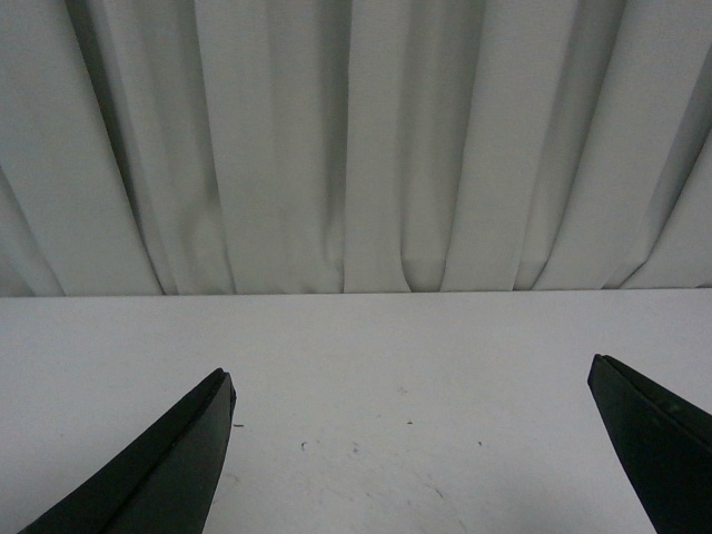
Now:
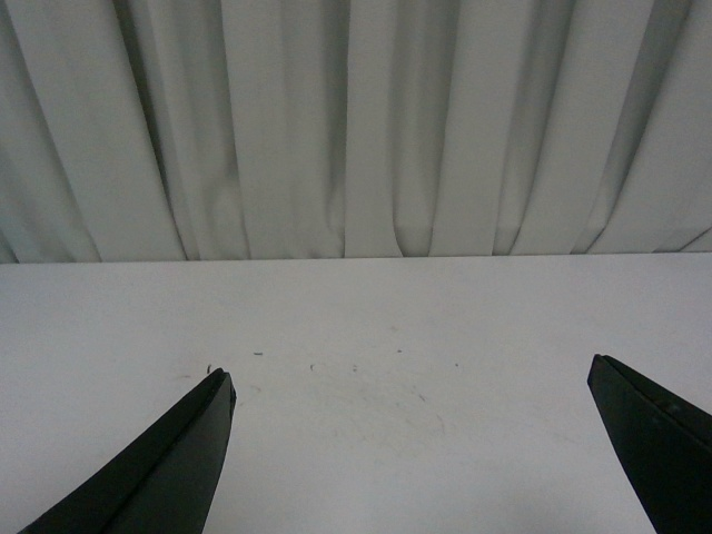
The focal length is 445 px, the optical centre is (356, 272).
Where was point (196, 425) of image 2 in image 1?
on the gripper
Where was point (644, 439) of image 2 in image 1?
on the gripper
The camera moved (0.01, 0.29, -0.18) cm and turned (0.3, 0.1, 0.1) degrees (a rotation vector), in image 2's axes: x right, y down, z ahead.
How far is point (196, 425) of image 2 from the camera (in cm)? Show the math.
Match in image 1: it moves with the camera, so can't triangulate
Estimated depth ~ 8.2 cm
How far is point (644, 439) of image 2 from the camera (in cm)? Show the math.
Match in image 1: it moves with the camera, so can't triangulate
Estimated depth ~ 8.4 cm
